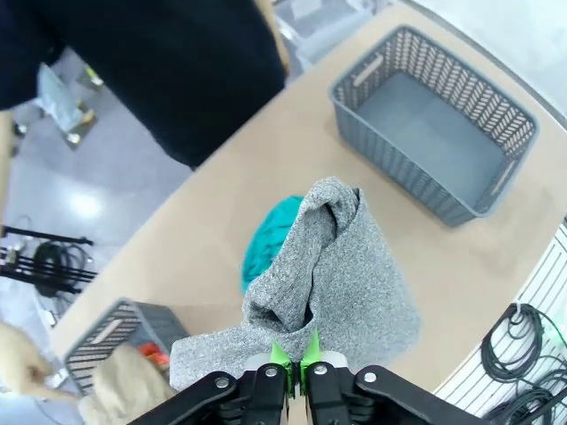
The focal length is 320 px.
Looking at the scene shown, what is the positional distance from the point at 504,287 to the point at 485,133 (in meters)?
0.284

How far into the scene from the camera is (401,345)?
17.8 cm

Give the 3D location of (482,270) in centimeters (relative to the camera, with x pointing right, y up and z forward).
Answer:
(34.0, -10.0, 47.5)

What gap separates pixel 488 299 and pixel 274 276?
0.508m

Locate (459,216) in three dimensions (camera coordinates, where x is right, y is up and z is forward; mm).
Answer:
(260, -6, 432)

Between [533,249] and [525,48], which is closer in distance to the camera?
[533,249]

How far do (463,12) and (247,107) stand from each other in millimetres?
1552

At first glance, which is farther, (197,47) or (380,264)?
(197,47)

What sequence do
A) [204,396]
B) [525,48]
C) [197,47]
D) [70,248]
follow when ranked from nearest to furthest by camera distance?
1. [204,396]
2. [197,47]
3. [525,48]
4. [70,248]

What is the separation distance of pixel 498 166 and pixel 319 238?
53.4 centimetres

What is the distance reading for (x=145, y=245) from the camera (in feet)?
1.933

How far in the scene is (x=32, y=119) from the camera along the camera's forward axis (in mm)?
2009

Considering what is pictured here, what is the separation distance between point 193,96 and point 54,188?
1803 millimetres

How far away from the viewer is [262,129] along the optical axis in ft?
1.975

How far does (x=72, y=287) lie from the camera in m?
1.485

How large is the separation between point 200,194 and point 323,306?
0.489 meters

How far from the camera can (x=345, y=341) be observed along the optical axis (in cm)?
15.5

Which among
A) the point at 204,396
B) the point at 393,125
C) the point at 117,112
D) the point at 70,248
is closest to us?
the point at 204,396

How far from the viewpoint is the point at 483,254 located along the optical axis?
1.578 feet

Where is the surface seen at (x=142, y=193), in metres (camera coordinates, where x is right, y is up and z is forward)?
(-0.749, 0.102, 1.613)

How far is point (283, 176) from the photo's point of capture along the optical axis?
57.4 centimetres

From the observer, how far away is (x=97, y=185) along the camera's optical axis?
1.690 metres

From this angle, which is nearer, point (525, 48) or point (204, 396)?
point (204, 396)
